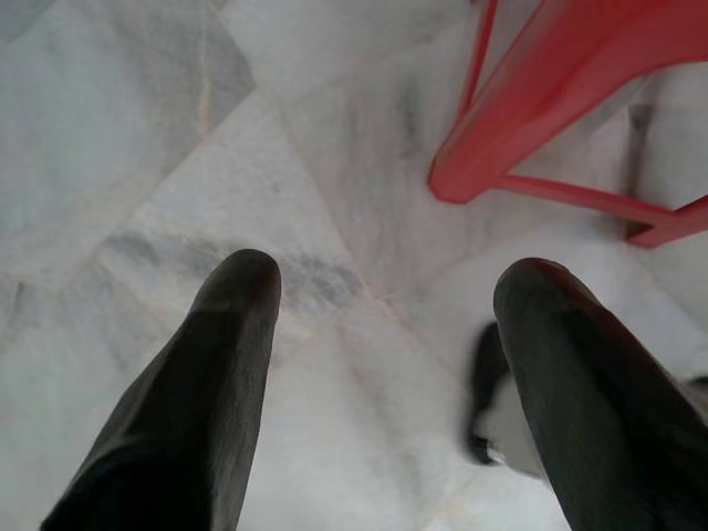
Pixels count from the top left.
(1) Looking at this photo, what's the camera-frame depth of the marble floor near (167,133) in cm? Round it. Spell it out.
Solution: Sixty-seven centimetres.
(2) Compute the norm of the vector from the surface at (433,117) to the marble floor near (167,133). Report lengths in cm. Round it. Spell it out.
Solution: Thirty-nine centimetres.
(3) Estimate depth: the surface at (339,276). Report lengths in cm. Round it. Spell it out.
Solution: Sixty-four centimetres.
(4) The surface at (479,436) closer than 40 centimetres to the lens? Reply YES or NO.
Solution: NO.
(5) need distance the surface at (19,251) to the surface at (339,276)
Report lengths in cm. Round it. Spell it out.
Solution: Fifty centimetres.
